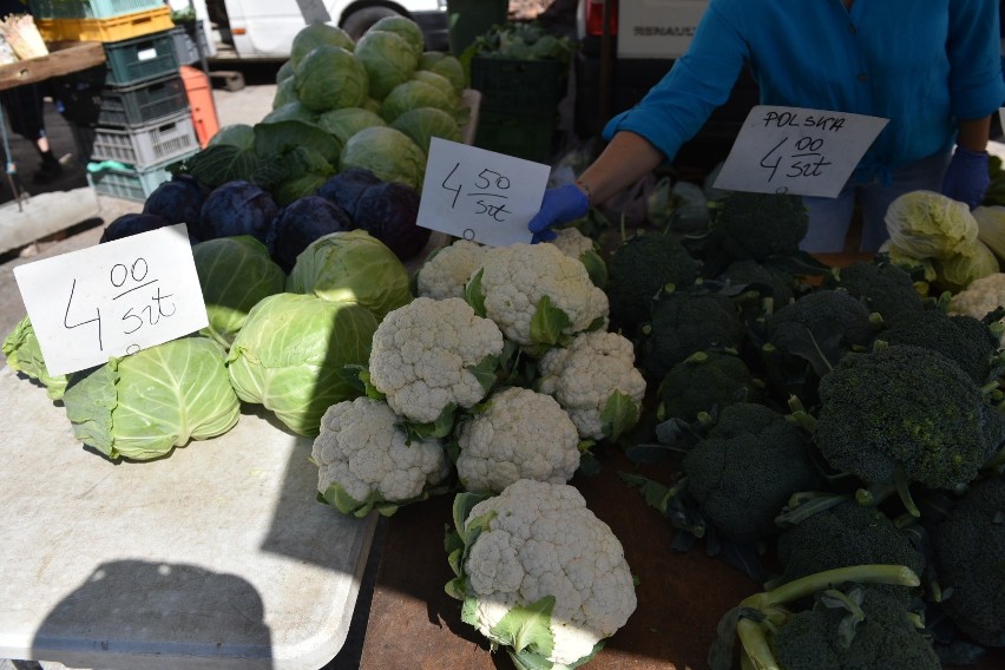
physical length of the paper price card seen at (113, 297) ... 20.1 cm
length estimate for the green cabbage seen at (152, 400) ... 19.8 cm
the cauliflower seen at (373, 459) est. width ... 14.4 cm
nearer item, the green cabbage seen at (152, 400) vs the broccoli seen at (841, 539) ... the broccoli
